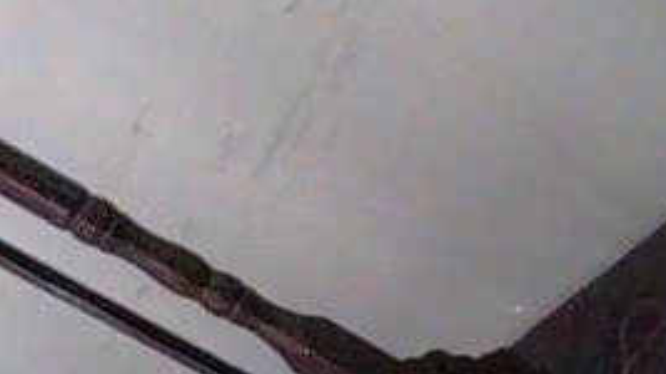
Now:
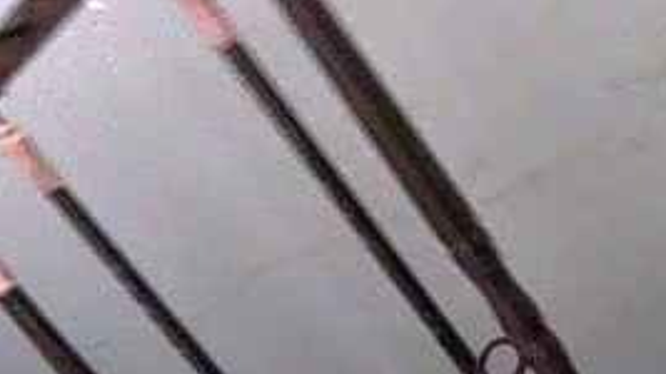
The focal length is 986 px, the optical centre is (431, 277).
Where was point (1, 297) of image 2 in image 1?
out of view
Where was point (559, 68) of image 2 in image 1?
[237, 13]
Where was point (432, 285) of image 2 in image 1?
[259, 275]
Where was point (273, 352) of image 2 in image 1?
out of view
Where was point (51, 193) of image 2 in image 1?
out of view
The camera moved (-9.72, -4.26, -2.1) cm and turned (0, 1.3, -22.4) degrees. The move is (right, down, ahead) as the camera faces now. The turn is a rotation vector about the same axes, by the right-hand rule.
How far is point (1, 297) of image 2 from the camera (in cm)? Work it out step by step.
In image 1: out of view, so can't triangulate
Estimated depth ≈ 41.6 cm
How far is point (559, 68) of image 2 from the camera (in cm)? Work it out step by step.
In image 1: (237, 13)
Lens distortion: small
Without the rotation = (237, 13) rotated by (0, -1.3, 22.4) degrees = (330, -46)
Shift in x = 330 − 559 = -229 px
Pixels from centre = 330 − 431 = -101 px
Depth = (focal length × move right − pixels from centre × move ahead) ÷ shift = (986 × (-9.72) − (-101) × (-2.1)) ÷ (-229) = (-9583.92 − 212.1) ÷ (-229) = -9796.02 ÷ (-229) = 42.8 cm
